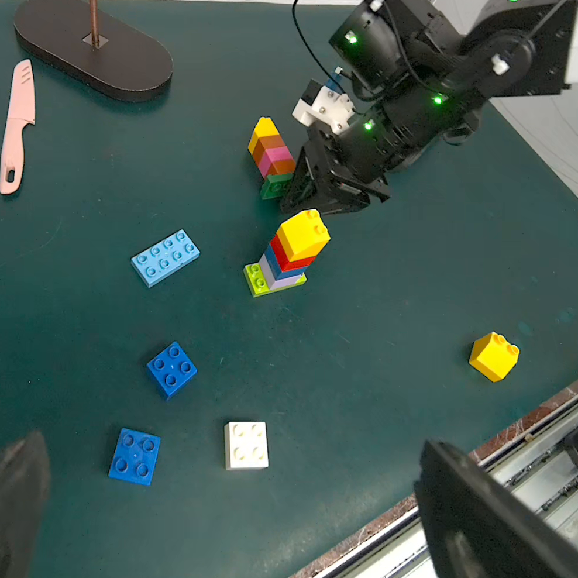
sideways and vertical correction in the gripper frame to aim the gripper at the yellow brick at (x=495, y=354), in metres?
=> The gripper should go 0.276 m right and 0.196 m down.
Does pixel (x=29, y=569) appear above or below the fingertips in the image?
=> Pixel (x=29, y=569) appears below the fingertips in the image.
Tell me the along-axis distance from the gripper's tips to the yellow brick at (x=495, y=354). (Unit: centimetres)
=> The yellow brick at (x=495, y=354) is 25.7 cm ahead.
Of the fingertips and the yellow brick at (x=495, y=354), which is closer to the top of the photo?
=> The yellow brick at (x=495, y=354) is nearer the top of the photo than the fingertips.
